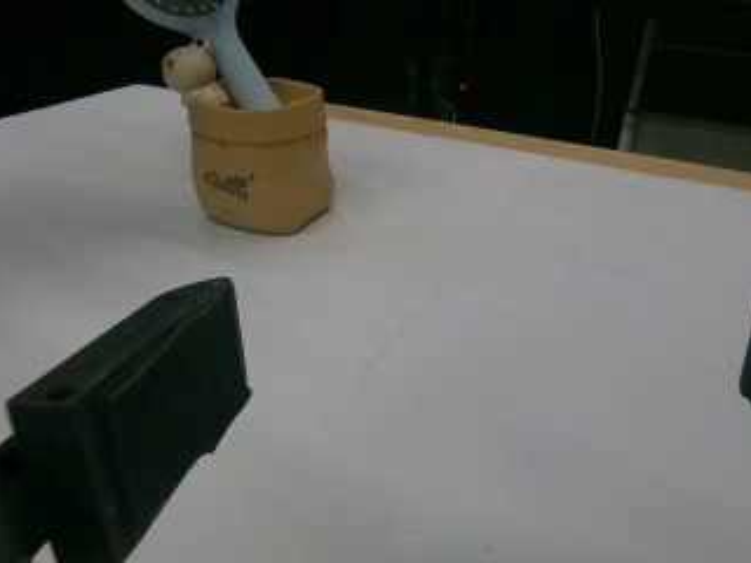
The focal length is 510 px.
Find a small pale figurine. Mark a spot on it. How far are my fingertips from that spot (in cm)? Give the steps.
Where the fingertips would meet: at (490, 311), depth ≈ 11.2 cm
Small pale figurine: at (188, 64), depth ≈ 27.1 cm
Ahead = object depth - fingertip depth = 27.1 - 11.2 = 15.9 cm
Right of the fingertips ≈ -14.8 cm
Down from the fingertips ≈ -12.2 cm
Total distance = √(ahead² + right² + down²) = √(15.9² + (-14.8)² + (-12.2)²) = 24.9 cm
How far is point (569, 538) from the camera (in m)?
0.16
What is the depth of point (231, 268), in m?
0.28
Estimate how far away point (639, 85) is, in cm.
149.6
